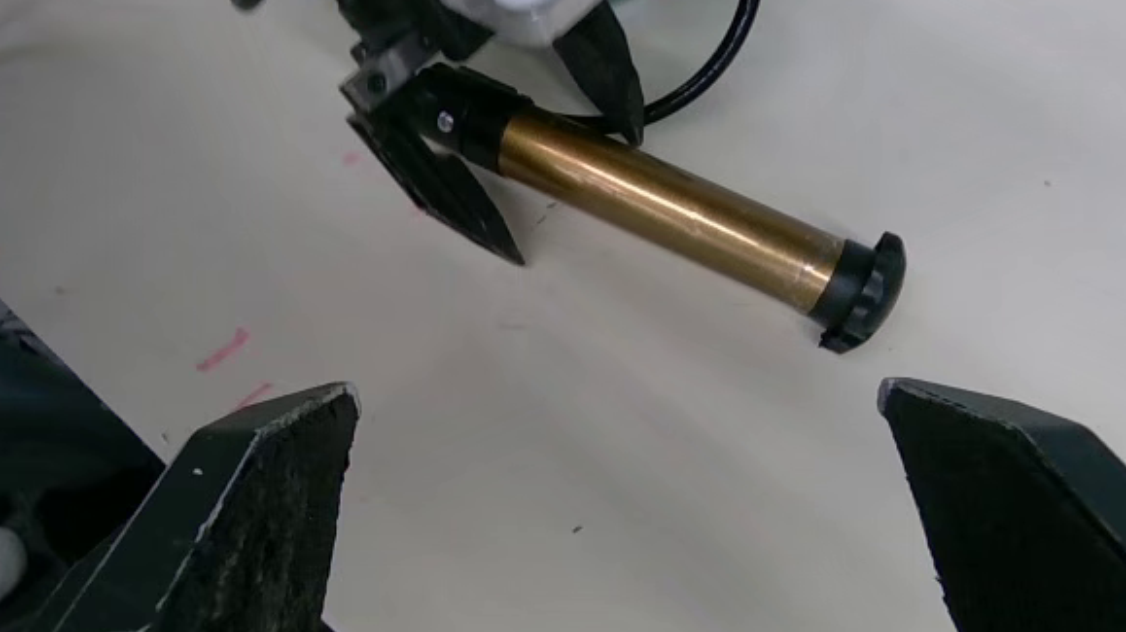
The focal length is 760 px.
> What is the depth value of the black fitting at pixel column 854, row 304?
Approximately 25.5 cm.
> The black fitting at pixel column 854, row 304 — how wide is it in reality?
Probably around 2.3 cm.
